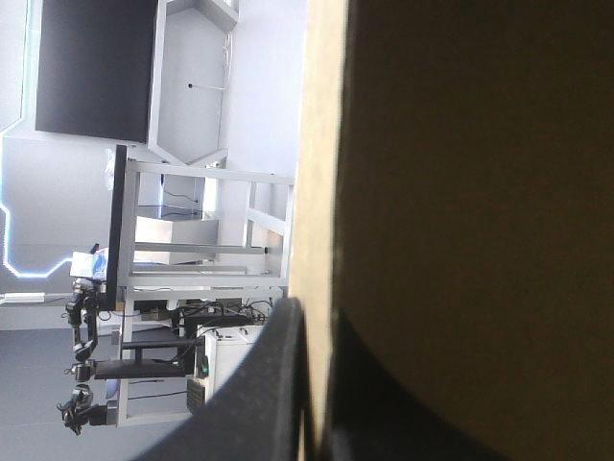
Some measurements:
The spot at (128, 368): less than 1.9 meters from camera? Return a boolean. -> False
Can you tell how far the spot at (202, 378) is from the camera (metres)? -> 2.43
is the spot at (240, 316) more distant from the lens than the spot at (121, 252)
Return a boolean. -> True
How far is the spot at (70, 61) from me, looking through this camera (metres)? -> 5.05
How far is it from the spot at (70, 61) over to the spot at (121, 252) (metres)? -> 3.45
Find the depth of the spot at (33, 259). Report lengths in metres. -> 4.76
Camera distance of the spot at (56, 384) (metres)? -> 4.10
